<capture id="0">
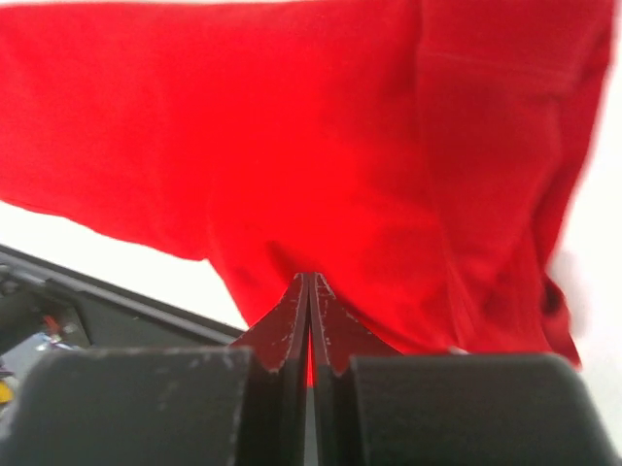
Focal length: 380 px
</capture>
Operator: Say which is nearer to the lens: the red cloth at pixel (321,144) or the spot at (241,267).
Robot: red cloth at pixel (321,144)
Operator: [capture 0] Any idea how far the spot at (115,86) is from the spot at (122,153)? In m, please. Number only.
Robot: 0.048
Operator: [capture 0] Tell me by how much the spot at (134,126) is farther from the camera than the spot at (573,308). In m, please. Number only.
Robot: 0.071
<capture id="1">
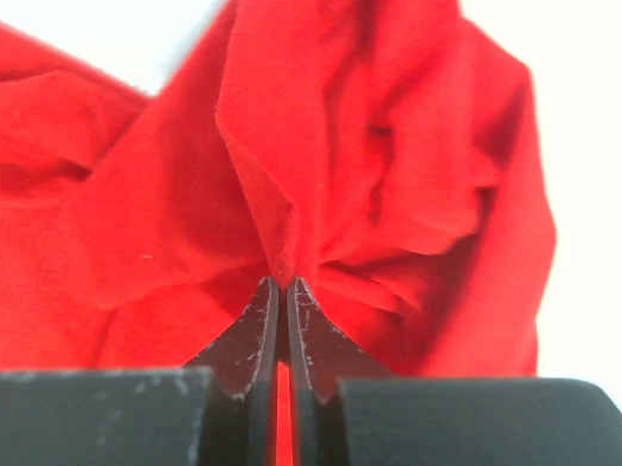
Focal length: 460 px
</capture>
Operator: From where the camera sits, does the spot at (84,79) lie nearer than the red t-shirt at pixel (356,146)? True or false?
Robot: true
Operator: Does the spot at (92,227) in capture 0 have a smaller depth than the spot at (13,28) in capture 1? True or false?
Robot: false
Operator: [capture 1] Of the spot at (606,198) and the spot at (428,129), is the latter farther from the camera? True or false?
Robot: false
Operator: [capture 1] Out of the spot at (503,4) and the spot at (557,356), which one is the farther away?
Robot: spot at (557,356)
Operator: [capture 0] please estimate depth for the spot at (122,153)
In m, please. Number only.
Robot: 0.273
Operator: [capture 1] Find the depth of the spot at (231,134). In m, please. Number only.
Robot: 0.172
